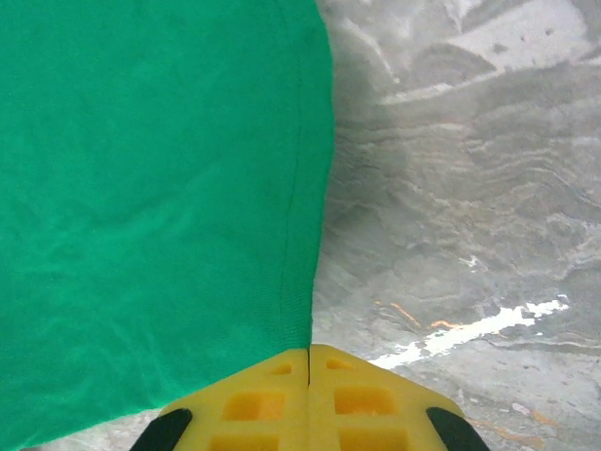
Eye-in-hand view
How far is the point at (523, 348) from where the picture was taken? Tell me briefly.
Around 0.133 m.
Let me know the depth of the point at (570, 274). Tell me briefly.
0.121 m, roughly.
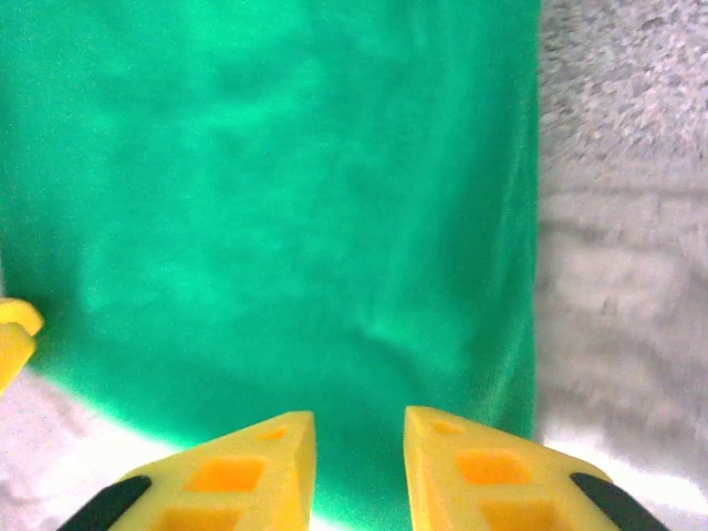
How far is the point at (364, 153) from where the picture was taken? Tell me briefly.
Around 0.116 m.
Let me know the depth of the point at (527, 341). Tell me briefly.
0.105 m, roughly.
